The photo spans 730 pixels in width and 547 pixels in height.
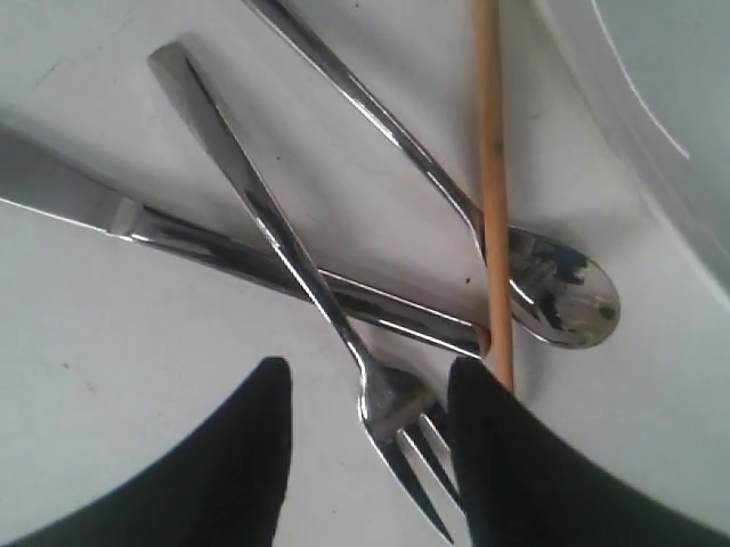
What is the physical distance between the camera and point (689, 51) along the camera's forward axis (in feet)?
0.589

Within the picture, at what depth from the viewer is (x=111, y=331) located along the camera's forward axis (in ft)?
0.494

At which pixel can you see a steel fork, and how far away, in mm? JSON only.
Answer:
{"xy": [286, 244], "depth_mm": 158}

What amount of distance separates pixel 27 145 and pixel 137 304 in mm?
49

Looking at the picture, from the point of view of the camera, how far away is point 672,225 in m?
0.181

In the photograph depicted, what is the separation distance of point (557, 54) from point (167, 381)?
0.486ft

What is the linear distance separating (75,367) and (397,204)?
3.84 inches

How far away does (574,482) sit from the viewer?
0.073m

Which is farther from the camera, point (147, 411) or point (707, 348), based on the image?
point (707, 348)

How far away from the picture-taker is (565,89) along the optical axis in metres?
0.173

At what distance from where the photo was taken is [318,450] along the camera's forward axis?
16.2cm

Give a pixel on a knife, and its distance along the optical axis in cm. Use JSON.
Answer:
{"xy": [69, 194], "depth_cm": 14.8}

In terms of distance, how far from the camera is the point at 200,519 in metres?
0.064

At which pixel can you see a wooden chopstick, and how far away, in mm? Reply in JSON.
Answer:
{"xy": [491, 171], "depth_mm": 162}

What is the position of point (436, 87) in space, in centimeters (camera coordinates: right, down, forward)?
(2.1, -4.7, 16.5)

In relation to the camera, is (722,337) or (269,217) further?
(722,337)

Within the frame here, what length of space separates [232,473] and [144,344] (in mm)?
88

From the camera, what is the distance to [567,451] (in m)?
0.082

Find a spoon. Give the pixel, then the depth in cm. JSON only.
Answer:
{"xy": [565, 299], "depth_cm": 15.4}

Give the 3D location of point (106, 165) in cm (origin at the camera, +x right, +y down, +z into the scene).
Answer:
(-6.8, -2.2, 15.0)

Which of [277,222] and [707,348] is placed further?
[707,348]
